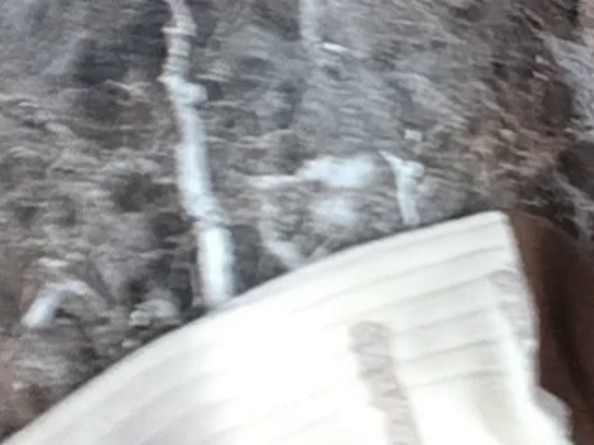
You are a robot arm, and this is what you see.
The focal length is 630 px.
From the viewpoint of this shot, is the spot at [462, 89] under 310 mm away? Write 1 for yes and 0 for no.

1

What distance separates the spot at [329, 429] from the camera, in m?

Depth: 0.13 m.

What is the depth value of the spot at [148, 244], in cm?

Close to 14 cm.

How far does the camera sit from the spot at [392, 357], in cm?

13 cm from the camera.

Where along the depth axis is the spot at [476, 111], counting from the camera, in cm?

It's 15 cm away.

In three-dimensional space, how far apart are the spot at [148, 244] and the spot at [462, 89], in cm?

Roughly 8 cm.

